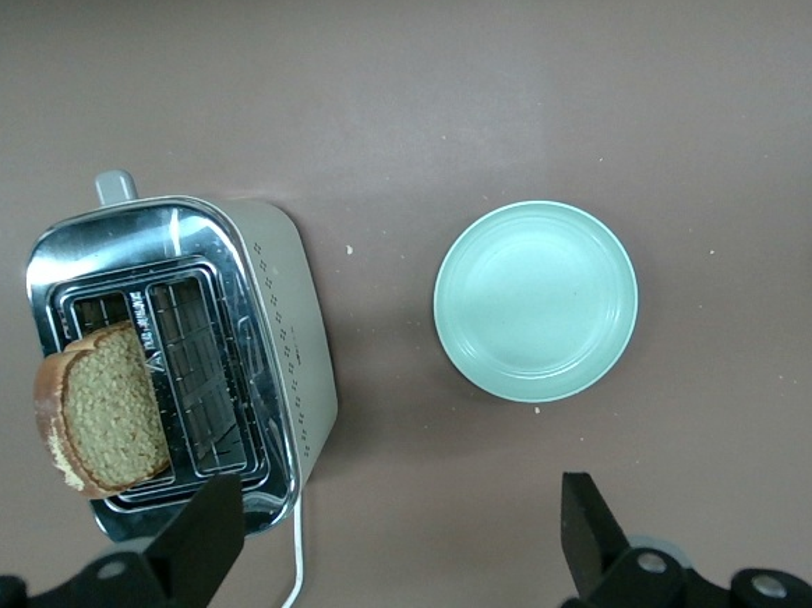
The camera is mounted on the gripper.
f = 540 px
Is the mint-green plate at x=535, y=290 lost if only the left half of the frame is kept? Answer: yes
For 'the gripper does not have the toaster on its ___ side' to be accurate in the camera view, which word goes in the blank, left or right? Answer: right
